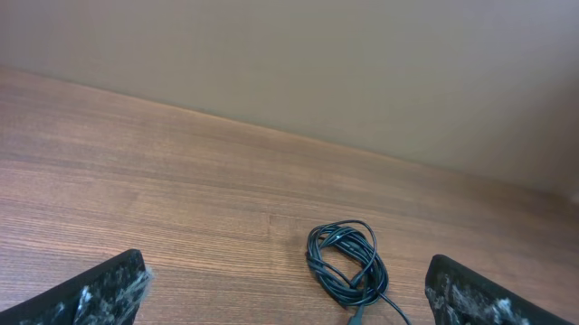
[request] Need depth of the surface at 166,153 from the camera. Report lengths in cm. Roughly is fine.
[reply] 44cm
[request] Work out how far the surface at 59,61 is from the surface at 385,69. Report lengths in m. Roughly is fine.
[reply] 0.61m
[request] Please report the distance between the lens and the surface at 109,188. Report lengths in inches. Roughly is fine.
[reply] 13in
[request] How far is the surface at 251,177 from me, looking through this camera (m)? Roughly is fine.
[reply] 0.45m
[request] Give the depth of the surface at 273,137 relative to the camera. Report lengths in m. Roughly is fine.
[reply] 0.60m
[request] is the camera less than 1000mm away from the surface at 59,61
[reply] Yep
